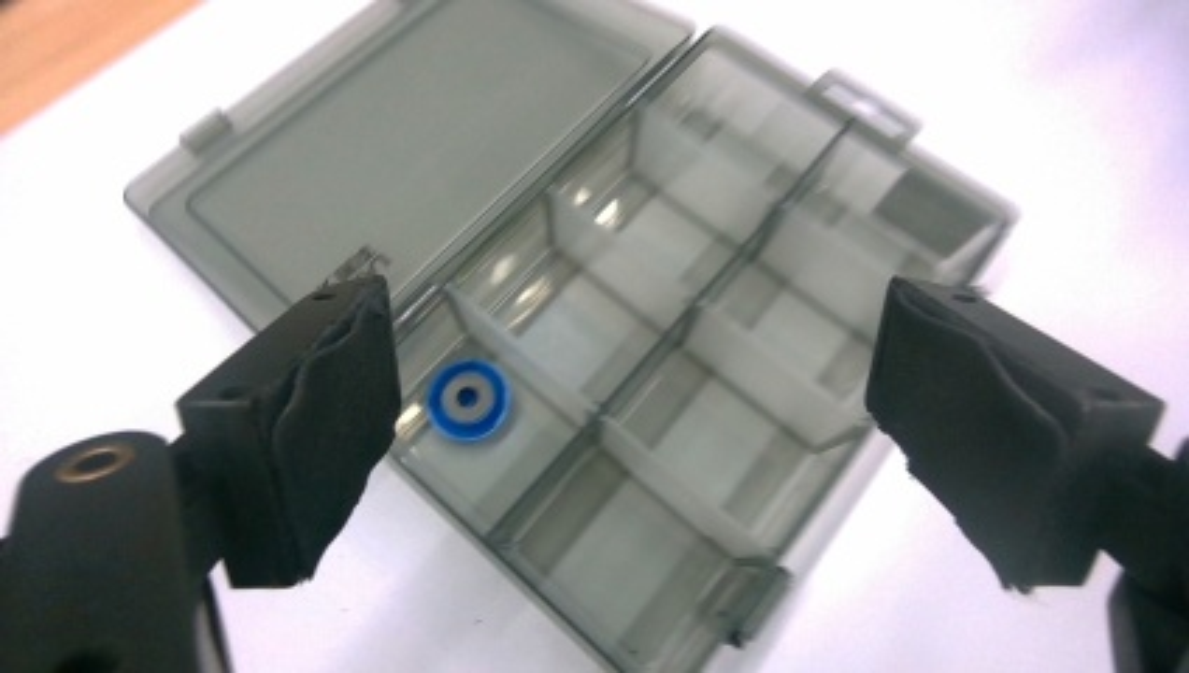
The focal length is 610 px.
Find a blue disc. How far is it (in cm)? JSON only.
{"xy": [469, 399], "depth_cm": 21.8}
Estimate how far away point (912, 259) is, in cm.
24.5
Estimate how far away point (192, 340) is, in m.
0.229
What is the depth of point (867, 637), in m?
0.197
